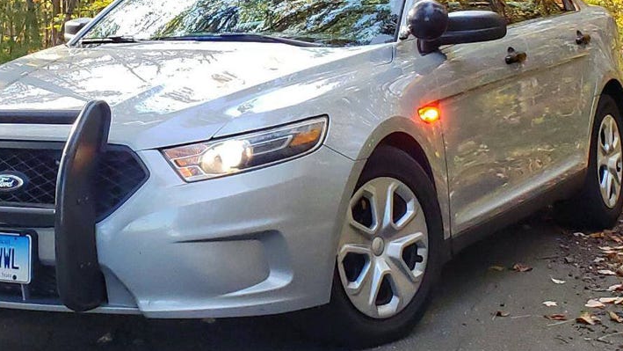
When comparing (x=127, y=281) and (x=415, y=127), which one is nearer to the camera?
(x=127, y=281)

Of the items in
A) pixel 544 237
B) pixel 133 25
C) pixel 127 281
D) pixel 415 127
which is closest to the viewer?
pixel 127 281

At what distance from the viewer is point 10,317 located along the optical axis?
4790 mm

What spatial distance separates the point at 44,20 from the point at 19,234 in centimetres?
926

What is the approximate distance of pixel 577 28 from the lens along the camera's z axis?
20.4 feet

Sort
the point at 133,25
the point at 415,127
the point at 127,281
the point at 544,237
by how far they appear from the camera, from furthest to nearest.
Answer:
the point at 544,237
the point at 133,25
the point at 415,127
the point at 127,281

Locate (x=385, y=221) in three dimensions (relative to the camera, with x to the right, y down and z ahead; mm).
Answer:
(300, 186, 4263)

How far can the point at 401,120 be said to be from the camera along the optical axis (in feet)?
14.2

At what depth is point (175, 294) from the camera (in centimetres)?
371

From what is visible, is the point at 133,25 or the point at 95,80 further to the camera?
the point at 133,25

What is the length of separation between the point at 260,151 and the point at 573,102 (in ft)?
9.36

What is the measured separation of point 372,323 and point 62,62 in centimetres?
178

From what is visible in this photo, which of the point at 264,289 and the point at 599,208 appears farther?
the point at 599,208

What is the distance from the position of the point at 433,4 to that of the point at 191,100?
50.7 inches

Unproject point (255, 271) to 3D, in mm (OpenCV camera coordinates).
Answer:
(-203, 346, 3776)

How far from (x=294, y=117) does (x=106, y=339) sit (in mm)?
1335

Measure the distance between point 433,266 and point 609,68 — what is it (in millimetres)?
2655

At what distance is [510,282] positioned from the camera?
537cm

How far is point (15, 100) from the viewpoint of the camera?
4.00 m

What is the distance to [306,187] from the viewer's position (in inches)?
150

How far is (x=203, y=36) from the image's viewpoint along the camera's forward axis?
4.89 m

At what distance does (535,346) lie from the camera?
4377 mm

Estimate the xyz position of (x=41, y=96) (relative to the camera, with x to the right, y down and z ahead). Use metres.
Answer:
(-1.05, -0.31, 4.03)
